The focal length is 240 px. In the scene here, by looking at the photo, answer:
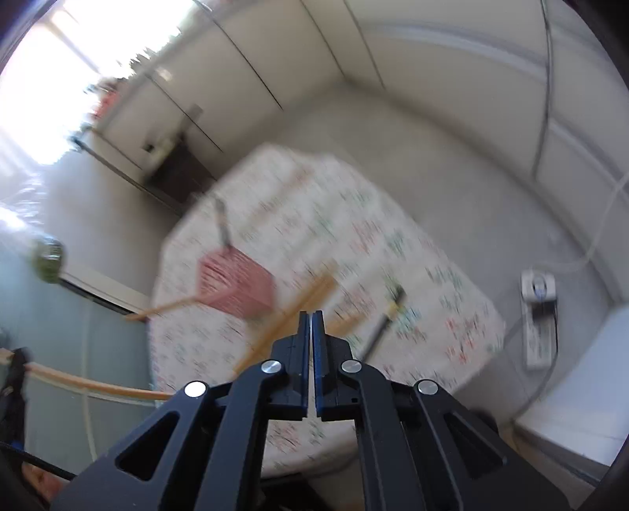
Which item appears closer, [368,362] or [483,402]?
[368,362]

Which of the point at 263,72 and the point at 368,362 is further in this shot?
the point at 263,72

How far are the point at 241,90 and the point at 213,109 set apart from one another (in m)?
0.172

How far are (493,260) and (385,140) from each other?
58.2 centimetres

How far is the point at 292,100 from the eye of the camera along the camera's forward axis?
3.640 ft

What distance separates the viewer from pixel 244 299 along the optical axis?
1.084 ft

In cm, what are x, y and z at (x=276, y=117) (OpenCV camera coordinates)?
(-18.9, -78.8, 116.6)

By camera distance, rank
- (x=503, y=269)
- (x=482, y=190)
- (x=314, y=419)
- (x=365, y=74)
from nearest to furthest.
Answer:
1. (x=314, y=419)
2. (x=503, y=269)
3. (x=482, y=190)
4. (x=365, y=74)

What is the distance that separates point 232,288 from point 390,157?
2.323ft

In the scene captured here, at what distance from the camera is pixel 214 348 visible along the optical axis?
0.394 meters

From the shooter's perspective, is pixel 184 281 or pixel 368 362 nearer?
pixel 368 362

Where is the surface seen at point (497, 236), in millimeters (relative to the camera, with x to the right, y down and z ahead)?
(478, -61, 480)

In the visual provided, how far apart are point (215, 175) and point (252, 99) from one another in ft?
1.601

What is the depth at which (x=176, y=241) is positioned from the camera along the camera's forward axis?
0.611 m

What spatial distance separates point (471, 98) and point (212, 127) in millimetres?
1172

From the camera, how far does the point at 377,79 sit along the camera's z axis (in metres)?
0.821

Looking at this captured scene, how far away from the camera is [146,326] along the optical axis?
571 mm

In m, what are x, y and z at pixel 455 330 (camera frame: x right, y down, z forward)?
(0.170, 0.083, 0.240)

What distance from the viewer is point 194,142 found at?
3.546 ft

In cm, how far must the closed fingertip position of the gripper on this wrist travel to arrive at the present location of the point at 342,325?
19.4

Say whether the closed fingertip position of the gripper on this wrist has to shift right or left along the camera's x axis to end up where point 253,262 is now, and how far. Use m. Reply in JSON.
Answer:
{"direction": "left", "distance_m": 0.090}

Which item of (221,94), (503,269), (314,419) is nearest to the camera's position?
(314,419)

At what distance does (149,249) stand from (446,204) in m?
1.116

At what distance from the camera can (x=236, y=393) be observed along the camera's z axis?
0.203ft

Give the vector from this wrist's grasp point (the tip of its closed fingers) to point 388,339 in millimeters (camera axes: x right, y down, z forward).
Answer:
(94, 61, 146)

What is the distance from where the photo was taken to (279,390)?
0.231ft

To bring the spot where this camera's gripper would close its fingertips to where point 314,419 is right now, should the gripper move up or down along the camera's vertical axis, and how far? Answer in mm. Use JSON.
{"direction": "down", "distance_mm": 172}
